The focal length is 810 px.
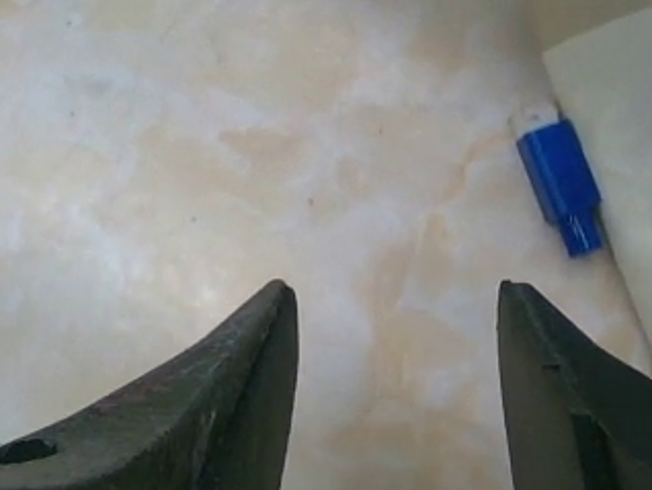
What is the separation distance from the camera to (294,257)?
0.200 meters

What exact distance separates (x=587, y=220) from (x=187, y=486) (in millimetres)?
142

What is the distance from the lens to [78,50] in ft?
0.674

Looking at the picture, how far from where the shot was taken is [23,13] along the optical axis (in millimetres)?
206

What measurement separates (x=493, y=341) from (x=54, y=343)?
4.10 inches

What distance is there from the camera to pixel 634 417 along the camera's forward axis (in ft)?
0.269

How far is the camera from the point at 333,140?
0.669 feet

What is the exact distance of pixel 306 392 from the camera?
7.73 inches

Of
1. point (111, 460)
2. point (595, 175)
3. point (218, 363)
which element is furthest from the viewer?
point (595, 175)

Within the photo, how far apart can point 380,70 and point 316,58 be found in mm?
17

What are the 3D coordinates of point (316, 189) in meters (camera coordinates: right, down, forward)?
(-0.002, -0.014, 0.202)

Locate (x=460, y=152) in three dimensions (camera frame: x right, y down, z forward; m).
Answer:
(0.035, -0.024, 0.204)

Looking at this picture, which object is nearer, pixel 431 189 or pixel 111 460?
pixel 111 460

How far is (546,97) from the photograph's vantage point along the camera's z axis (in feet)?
0.677

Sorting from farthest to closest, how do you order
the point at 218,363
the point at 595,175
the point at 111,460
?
1. the point at 595,175
2. the point at 218,363
3. the point at 111,460

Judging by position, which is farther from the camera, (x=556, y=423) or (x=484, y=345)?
(x=484, y=345)

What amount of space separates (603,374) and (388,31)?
0.442ft

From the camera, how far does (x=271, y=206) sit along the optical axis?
0.661 feet

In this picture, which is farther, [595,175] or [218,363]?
[595,175]

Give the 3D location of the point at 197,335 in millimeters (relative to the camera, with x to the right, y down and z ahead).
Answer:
(-30, 21, 198)

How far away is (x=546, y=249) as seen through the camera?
0.661 ft

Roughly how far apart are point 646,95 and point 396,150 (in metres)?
0.064

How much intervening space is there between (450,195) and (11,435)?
0.117 metres
